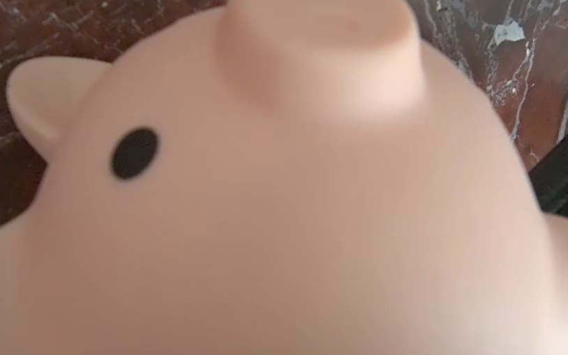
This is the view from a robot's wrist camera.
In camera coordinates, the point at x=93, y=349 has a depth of 63 mm.
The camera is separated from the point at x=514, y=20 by 226 mm.
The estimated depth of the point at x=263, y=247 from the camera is 60 mm.
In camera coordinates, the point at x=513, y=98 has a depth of 245 mm.
